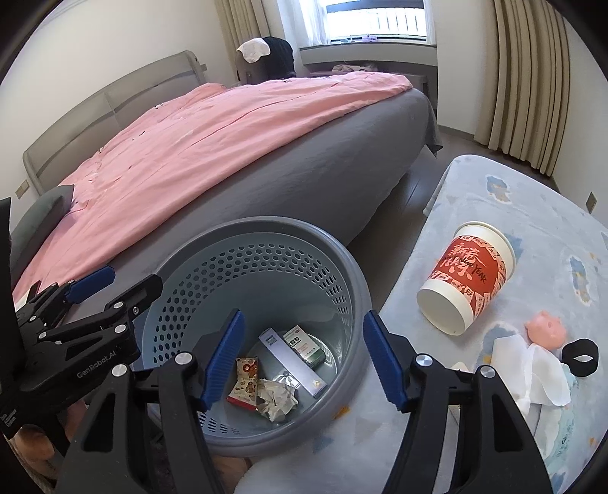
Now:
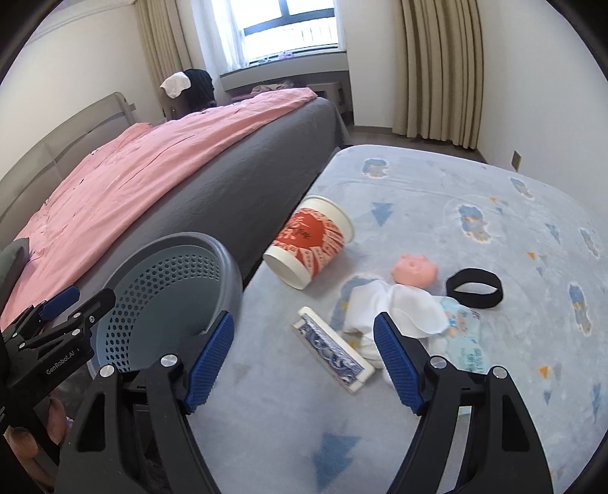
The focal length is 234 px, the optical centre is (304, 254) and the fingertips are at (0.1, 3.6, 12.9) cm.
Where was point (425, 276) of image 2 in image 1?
[559, 341]
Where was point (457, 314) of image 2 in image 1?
[572, 385]
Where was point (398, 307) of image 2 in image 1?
[534, 372]
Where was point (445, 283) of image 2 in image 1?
[563, 347]
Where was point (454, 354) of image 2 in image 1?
[562, 425]
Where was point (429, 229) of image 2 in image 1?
[551, 280]
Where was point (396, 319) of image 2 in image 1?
[531, 384]
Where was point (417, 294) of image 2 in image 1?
[550, 360]
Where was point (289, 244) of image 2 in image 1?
[465, 285]
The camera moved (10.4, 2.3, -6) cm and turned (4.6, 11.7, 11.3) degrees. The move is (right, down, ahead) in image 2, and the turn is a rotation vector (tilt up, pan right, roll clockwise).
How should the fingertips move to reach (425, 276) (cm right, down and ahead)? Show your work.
Same point in image 1: (559, 341)
Lens distortion: too large to triangulate
Estimated depth ≈ 20.4 cm
Right of the camera ≈ 11.7 cm
Down from the camera ≈ 2.2 cm
Offset = (right, down, depth) - fingertips = (11.7, 2.2, 20.4) - (0.1, 3.6, 12.9) = (11.6, -1.4, 7.5) cm
Between the fingers? no
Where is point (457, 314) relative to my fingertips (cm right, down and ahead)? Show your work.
Same point in image 1: (572, 385)
Lens distortion: too large to triangulate
Estimated depth ≈ 16.7 cm
Right of the camera ≈ 13.3 cm
Down from the camera ≈ 5.2 cm
Offset = (right, down, depth) - fingertips = (13.3, 5.2, 16.7) - (0.1, 3.6, 12.9) = (13.2, 1.6, 3.8) cm
Between the fingers? no
